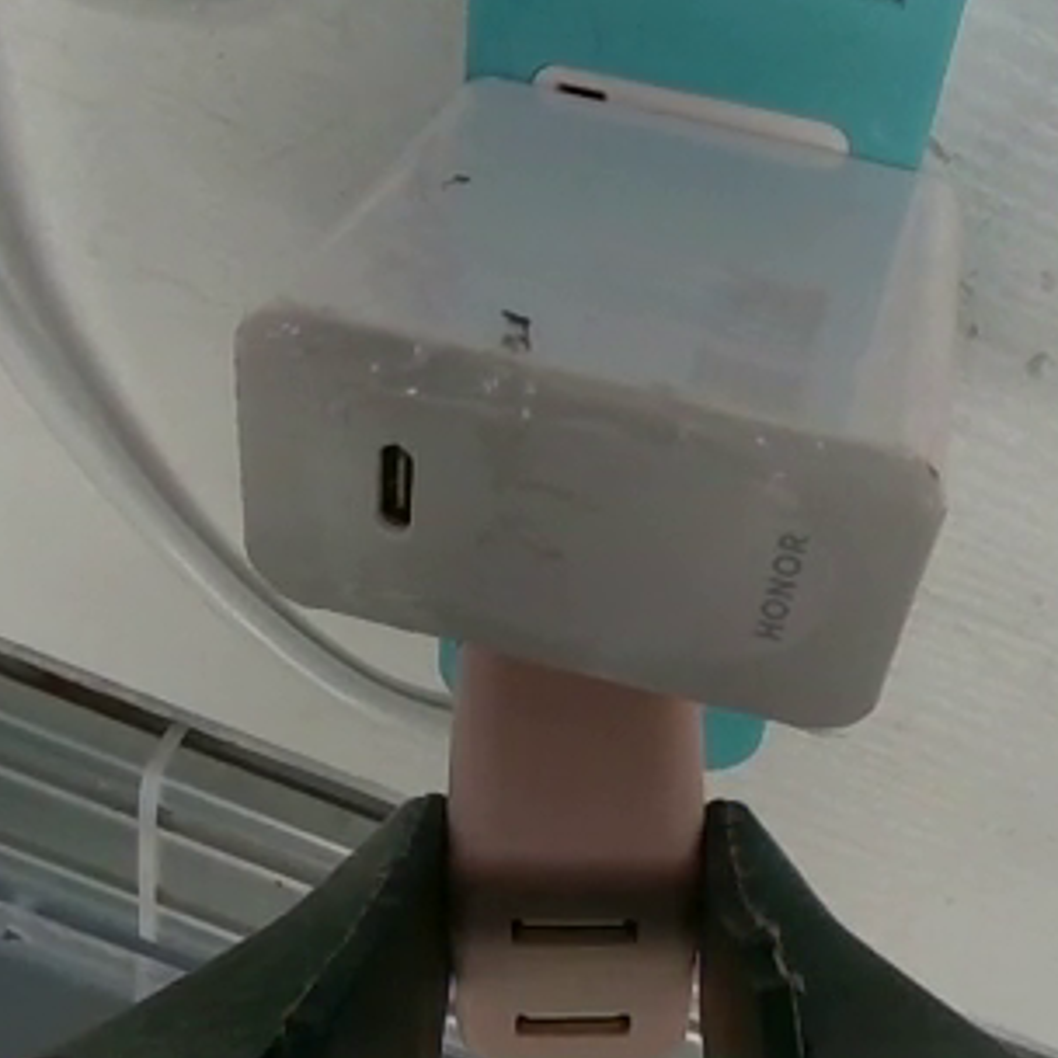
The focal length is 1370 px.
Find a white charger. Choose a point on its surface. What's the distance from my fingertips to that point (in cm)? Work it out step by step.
Where the fingertips would meet: at (580, 837), depth ≈ 14.9 cm
White charger: at (603, 401), depth ≈ 10.0 cm
Ahead = object depth - fingertip depth = 10.0 - 14.9 = -4.9 cm
Right of the fingertips ≈ 0.4 cm
Down from the fingertips ≈ -3.7 cm
Distance = sqrt(ahead^2 + right^2 + down^2) = sqrt((-4.9)^2 + 0.4^2 + (-3.7)^2) = 6.2 cm
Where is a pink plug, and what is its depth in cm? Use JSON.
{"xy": [579, 777], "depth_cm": 13.7}
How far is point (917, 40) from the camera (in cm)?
13.0
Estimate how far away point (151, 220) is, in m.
0.196
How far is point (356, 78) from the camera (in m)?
0.176
